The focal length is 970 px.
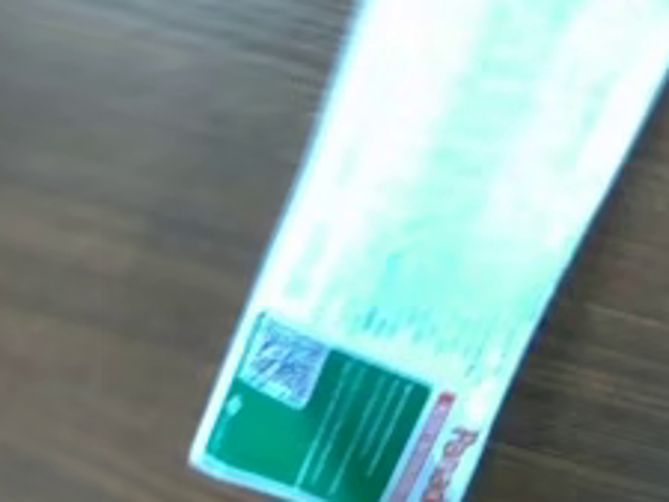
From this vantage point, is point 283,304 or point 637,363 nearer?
point 283,304

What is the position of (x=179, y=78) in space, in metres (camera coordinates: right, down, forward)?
(-0.032, -0.036, 0.202)

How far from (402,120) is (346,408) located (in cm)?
5.5

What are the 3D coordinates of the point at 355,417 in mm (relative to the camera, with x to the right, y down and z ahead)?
(4, 31, 182)

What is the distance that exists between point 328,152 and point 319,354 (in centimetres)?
3.7

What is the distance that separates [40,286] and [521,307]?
0.11 m

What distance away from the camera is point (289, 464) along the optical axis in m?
0.19

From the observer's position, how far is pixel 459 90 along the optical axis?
16.5 cm

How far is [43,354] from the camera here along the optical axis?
22.8 cm

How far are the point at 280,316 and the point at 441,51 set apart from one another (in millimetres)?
57

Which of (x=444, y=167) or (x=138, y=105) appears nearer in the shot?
(x=444, y=167)

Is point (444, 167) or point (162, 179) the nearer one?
point (444, 167)

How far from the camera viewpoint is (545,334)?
204 mm

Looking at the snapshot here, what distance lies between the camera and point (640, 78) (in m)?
0.16

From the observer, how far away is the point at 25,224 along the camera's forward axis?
219 millimetres

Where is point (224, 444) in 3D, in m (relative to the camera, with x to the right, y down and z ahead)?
(-0.020, 0.036, 0.188)

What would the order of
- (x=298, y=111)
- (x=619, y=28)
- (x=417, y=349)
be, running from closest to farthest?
(x=619, y=28) < (x=417, y=349) < (x=298, y=111)

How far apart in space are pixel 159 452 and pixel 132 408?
0.040ft

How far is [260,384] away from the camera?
0.18m

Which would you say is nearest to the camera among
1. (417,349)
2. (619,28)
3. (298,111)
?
(619,28)

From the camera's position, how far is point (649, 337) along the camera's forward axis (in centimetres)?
20.0

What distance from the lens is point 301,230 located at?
177 millimetres

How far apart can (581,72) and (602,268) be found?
5.2cm
